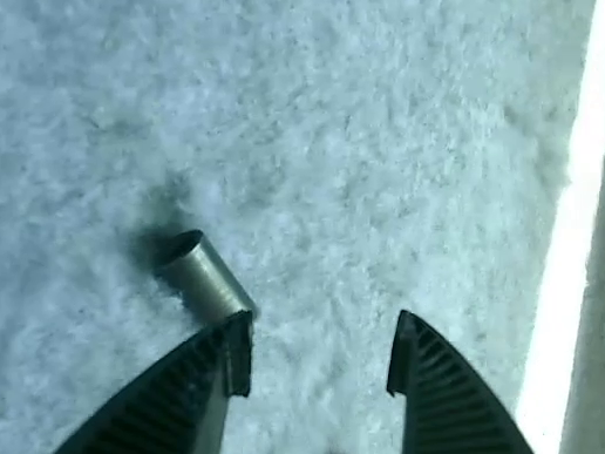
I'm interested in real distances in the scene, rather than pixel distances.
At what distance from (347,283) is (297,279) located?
27mm

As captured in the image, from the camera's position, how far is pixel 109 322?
155 mm

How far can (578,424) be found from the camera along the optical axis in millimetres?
361

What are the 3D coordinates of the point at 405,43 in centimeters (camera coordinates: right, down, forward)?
(4.5, -8.0, 23.2)

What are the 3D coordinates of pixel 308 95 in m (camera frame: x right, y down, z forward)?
(0.002, -0.049, 0.199)

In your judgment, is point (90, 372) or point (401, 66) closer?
point (90, 372)

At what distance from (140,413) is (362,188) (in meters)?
0.147

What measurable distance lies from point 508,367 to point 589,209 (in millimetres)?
130

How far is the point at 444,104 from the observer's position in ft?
0.826

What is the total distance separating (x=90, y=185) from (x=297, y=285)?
0.273ft

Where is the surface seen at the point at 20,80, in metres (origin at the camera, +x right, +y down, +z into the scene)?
(-0.073, -0.038, 0.137)

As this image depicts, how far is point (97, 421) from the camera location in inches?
3.45

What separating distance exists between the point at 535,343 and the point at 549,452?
0.077 metres

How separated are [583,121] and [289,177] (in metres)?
0.244

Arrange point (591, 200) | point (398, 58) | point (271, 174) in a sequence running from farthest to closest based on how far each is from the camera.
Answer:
point (591, 200) → point (398, 58) → point (271, 174)

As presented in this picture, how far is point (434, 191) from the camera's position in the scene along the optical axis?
24.9cm

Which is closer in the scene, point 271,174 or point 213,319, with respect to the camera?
point 213,319

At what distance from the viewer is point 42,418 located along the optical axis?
5.70 inches

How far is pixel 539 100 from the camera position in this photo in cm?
30.9

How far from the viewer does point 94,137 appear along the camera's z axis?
15.0 centimetres

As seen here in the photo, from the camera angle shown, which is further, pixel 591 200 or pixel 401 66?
pixel 591 200

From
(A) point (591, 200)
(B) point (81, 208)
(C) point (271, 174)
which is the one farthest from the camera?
(A) point (591, 200)

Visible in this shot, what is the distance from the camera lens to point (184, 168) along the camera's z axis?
6.61 inches
